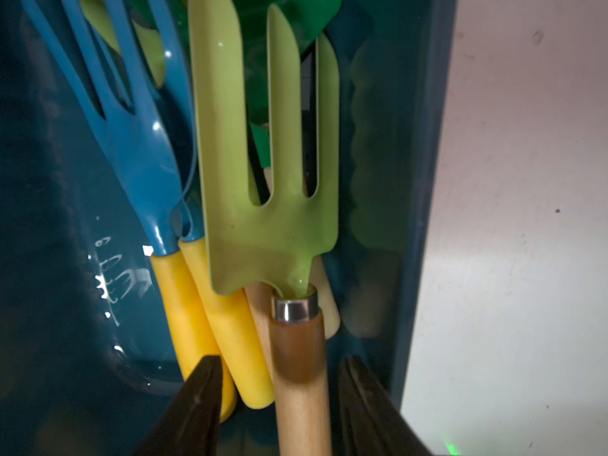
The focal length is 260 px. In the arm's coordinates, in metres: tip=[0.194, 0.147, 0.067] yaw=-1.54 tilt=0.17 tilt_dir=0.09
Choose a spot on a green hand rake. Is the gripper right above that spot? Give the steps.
Green hand rake: at (272, 232)
Where the gripper would land: (288, 354)
Gap right in the image: about -0.007 m
Gap up in the image: about 0.044 m
Image right, in the arm's axes = (cos(yaw), sin(yaw)) = (cos(-1.54), sin(-1.54)) = (0.031, -1.000)
Image up, in the arm's axes = (-sin(yaw), cos(yaw)) = (1.000, 0.031)
Move = gap right * image right + gap up * image up = -0.007 * (0.031, -1.000) + 0.044 * (1.000, 0.031) = (0.044, 0.008) m
Goal = tip + move = (0.194, 0.147) + (0.044, 0.008) = (0.238, 0.155) m
Length of the move = sqrt(0.044^2 + 0.008^2) = 0.045 m
Lined up (within 0.02 m)? 0.045 >= 0.02, so no
